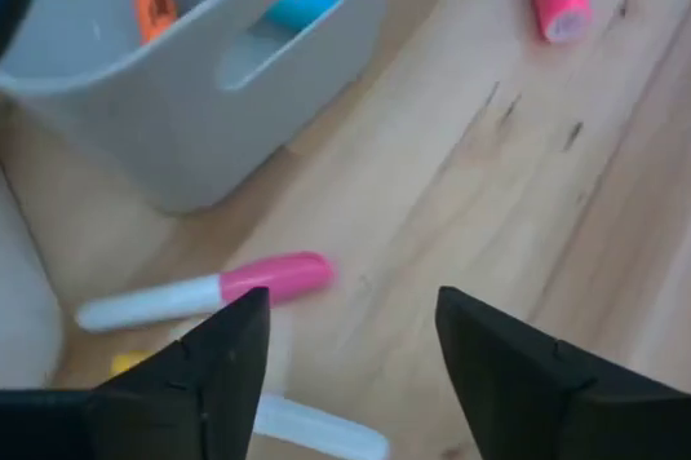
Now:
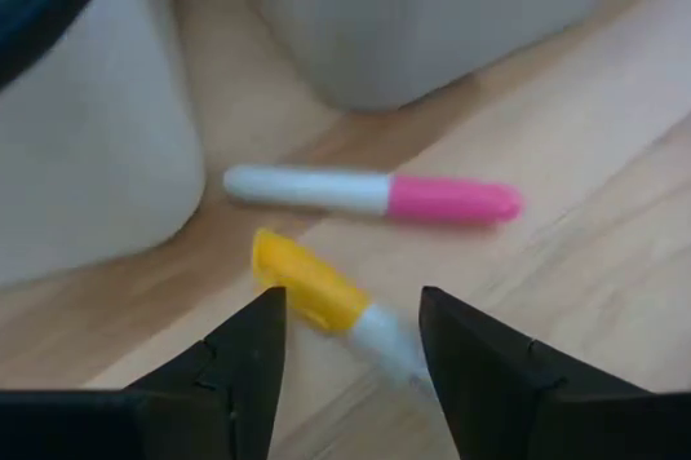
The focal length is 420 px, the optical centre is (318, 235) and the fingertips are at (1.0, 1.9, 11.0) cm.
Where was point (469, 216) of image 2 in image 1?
[296, 287]
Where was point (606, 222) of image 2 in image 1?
[412, 254]
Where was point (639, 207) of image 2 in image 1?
[435, 232]
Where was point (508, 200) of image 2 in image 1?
[323, 266]
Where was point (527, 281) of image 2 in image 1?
[360, 325]
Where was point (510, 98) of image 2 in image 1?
[319, 160]
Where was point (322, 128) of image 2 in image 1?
[161, 239]
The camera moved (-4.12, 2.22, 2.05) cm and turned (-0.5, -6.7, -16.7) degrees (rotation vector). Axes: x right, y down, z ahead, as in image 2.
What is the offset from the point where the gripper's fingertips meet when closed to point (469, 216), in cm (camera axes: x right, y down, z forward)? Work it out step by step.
Same point in image 1: (296, 287)
Lens distortion: small
Without the rotation = (296, 287) rotated by (0.5, 6.7, 16.7) degrees = (331, 282)
Disparity in x = 331 - 469 = -138 px
Pixels from centre = 331 - 318 = 13 px
Depth = (focal length × move right - pixels from centre × move ahead) / disparity = (420 × (-4.12) - 13 × 2.05) / (-138) = (-1730.4 - 26.65) / (-138) = -1757.05 / (-138) = 12.7 cm
Right of the camera = (x - centre x) × depth / focal length = (469 - 318) × 12.7 / 420 = 4.6 cm
Down from the camera = (y - centre y) × depth / focal length = (216 - 235) × 12.7 / 420 = -0.6 cm
Offset = (right, down, depth) - fingertips = (4.6, -0.6, 12.7) - (1.0, 1.9, 11.0) = (3.6, -2.5, 1.7) cm
Between the fingers? no
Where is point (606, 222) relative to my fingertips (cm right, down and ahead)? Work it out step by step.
Same point in image 1: (412, 254)
Lens distortion: small
Without the rotation = (412, 254) rotated by (0.5, 6.7, 16.7) degrees = (455, 285)
Disparity in x = 455 - 606 = -151 px
Pixels from centre = 455 - 318 = 137 px
Depth = (focal length × move right - pixels from centre × move ahead) / disparity = (420 × (-4.12) - 137 × 2.05) / (-151) = (-1730.4 - 280.85) / (-151) = -2011.25 / (-151) = 13.3 cm
Right of the camera = (x - centre x) × depth / focal length = (606 - 318) × 13.3 / 420 = 9.1 cm
Down from the camera = (y - centre y) × depth / focal length = (222 - 235) × 13.3 / 420 = -0.4 cm
Offset = (right, down, depth) - fingertips = (9.1, -0.4, 13.3) - (1.0, 1.9, 11.0) = (8.1, -2.3, 2.3) cm
Between the fingers? no
